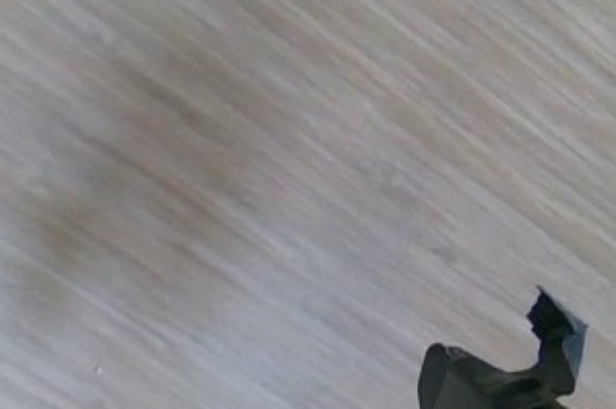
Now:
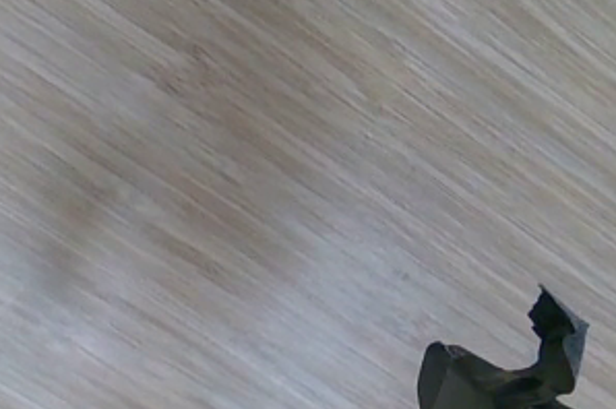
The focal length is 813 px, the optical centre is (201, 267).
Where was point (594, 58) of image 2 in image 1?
out of view
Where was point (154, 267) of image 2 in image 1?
[136, 112]
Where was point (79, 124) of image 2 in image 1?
out of view
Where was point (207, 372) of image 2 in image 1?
[187, 218]
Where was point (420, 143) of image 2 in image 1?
out of view
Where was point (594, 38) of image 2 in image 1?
out of view
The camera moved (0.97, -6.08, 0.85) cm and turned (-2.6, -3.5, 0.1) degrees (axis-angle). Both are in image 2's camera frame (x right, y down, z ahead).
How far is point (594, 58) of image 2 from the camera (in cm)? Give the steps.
Same point in image 1: out of view, so can't triangulate
Depth ≈ 23.8 cm
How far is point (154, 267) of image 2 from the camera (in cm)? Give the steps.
Same point in image 1: (136, 112)
Lens distortion: small
Without the rotation = (136, 112) rotated by (2.6, 3.5, -0.1) degrees = (185, 74)
Shift in y = 74 − 267 = -193 px
Pixels from centre = 74 − 267 = -193 px
Depth = (focal length × move down − pixels from centre × move ahead) / shift = (813 × (-6.08) − (-193) × 0.85) / (-193) = (-4943.04 − (-164.05)) / (-193) = -4778.99 / (-193) = 24.8 cm
